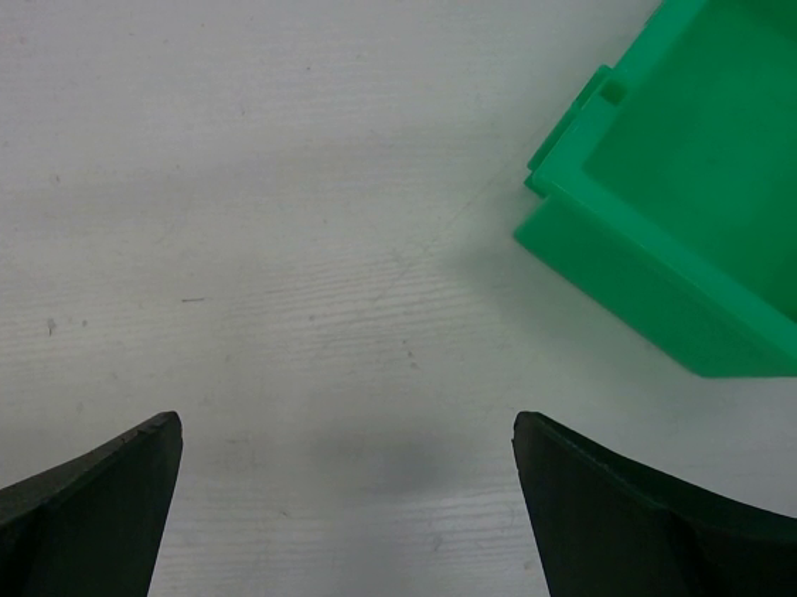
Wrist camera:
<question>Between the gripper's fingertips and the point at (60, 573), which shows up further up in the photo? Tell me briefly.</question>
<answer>The gripper's fingertips are further up in the photo.</answer>
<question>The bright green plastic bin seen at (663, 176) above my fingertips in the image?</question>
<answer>Yes.</answer>
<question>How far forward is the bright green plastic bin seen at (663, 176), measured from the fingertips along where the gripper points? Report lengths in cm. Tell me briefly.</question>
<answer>About 12 centimetres, forward only.</answer>
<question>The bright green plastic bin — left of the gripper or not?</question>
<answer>no</answer>
